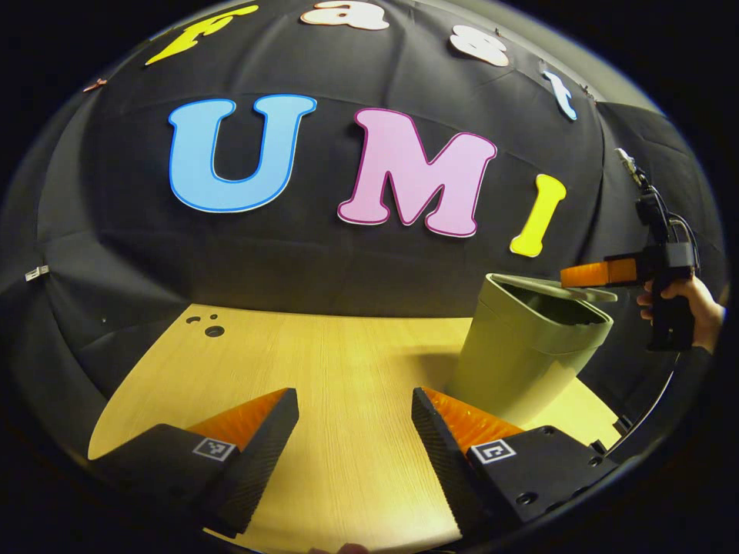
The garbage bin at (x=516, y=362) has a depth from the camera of 11.3 inches.
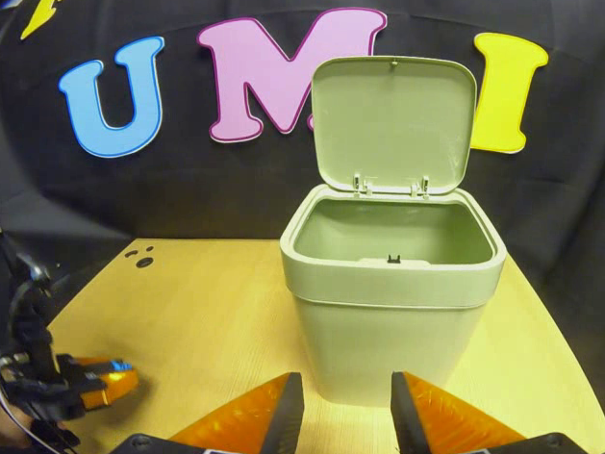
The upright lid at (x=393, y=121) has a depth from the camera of 13.3 inches.
